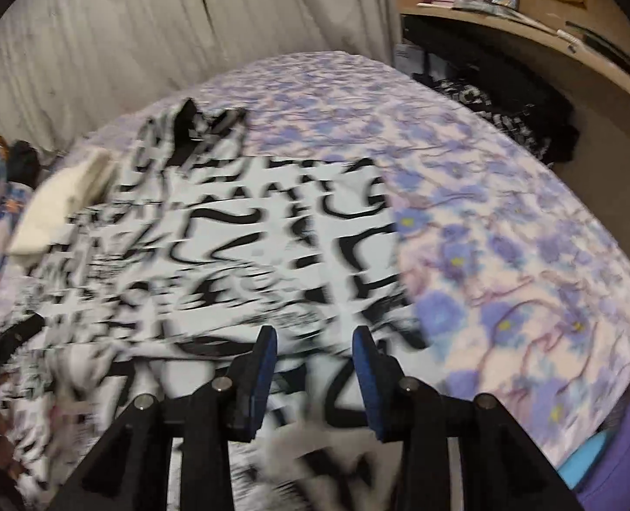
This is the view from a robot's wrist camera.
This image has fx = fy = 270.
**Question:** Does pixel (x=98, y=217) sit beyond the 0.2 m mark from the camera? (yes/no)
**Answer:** yes

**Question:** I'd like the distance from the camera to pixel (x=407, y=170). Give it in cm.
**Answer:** 35 cm

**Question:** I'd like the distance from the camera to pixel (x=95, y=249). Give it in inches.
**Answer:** 13 in

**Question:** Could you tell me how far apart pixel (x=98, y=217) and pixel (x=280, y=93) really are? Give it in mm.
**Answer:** 535 mm

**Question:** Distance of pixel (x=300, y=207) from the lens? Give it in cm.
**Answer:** 31 cm

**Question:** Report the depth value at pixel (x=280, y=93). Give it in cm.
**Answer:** 62 cm

